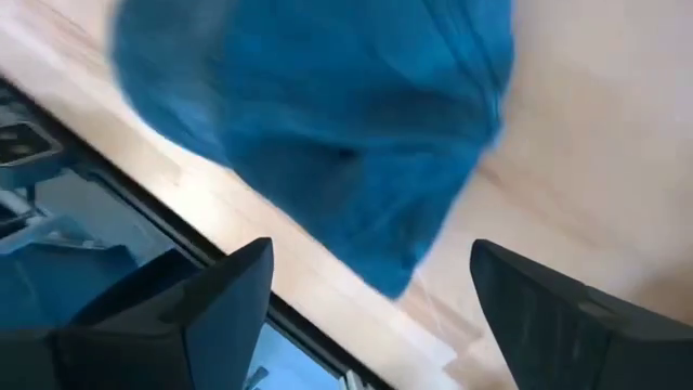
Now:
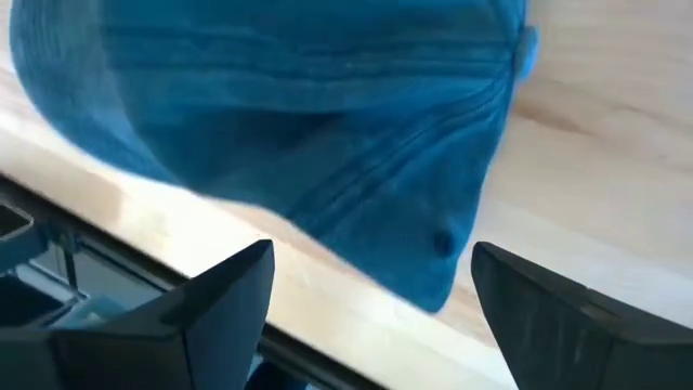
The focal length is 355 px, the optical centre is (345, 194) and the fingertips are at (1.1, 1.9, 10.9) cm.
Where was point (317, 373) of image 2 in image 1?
[273, 313]
